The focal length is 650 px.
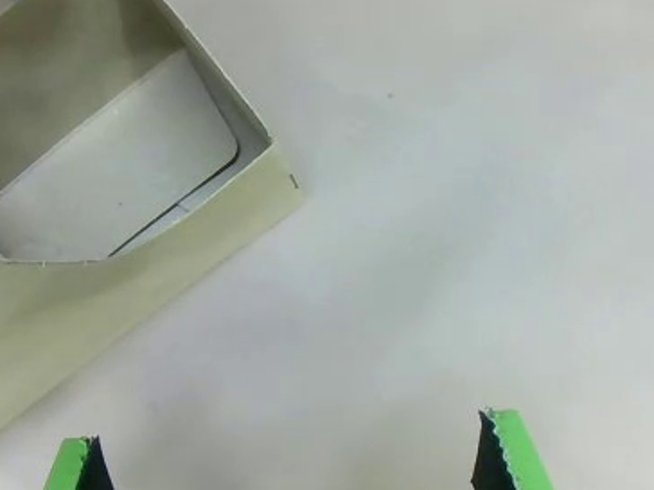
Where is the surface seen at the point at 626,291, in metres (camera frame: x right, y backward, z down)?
(0.117, -0.236, 0.017)

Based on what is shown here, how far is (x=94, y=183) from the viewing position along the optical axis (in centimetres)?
25.8

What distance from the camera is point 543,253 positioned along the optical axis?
241 millimetres

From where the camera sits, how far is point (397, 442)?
0.24m

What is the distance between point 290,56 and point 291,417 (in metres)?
0.14

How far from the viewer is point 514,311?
0.784 feet

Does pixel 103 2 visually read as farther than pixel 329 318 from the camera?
No

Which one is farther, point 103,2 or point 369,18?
point 369,18

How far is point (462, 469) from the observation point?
23.4 centimetres

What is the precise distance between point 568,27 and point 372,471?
0.20 metres

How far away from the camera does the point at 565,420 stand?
232 millimetres

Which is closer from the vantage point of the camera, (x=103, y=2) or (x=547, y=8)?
(x=103, y=2)

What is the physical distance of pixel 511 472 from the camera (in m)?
0.12

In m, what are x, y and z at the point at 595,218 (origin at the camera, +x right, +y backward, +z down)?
(0.105, -0.240, -0.011)

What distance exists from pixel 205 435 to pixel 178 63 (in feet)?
0.50

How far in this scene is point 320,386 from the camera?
242 mm

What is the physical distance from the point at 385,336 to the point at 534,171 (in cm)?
8.6

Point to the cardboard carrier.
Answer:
(92, 280)
